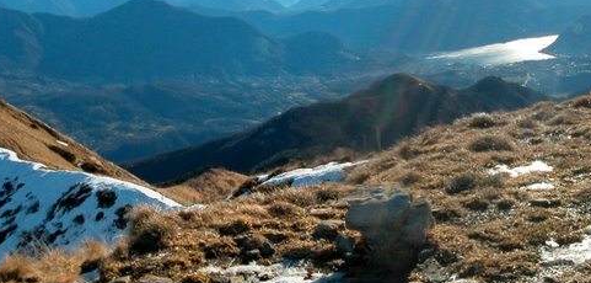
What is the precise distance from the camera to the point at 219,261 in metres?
10.3

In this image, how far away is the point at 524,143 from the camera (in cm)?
1629

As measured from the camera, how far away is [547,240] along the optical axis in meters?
9.55

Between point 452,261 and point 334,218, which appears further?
point 334,218

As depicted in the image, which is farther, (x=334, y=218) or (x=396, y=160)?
(x=396, y=160)

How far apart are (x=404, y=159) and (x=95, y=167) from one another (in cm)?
3141

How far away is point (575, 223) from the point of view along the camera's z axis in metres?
10.0

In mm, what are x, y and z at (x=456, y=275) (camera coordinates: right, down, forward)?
(2139, 1766, 8774)

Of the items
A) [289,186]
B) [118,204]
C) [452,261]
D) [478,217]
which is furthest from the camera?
[118,204]

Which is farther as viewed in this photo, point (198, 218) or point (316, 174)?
point (316, 174)

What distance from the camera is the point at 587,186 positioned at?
1163 centimetres

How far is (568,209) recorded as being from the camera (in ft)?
35.5

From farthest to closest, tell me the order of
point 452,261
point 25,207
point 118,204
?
point 25,207 > point 118,204 > point 452,261

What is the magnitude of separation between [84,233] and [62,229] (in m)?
2.62

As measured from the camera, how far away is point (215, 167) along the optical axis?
54.0m

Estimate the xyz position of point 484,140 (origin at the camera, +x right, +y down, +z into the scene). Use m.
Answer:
(4.55, -0.01, 15.82)

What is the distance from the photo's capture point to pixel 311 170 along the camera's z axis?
19.5 metres

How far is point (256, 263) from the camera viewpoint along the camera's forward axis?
10.1 m

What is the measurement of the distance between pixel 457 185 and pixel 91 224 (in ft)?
48.6

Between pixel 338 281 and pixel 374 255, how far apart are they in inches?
28.8

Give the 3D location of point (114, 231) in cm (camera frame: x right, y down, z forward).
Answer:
(-538, 272, 2062)

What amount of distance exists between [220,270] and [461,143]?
826 centimetres

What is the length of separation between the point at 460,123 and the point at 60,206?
652 inches
